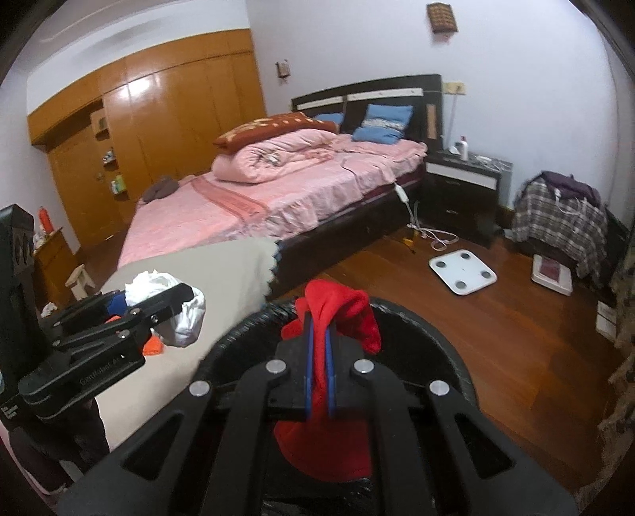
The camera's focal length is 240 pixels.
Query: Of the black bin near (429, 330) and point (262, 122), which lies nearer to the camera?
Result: the black bin near (429, 330)
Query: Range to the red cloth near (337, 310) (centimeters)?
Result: roughly 11.2 cm
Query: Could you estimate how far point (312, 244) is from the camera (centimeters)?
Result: roughly 116.4 cm
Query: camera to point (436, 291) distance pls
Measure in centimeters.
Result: roughly 101.3 cm
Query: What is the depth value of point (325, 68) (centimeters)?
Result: roughly 189.6 cm
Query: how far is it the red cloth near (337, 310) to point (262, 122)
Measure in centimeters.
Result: roughly 150.5 cm
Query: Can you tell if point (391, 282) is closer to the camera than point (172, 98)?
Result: yes
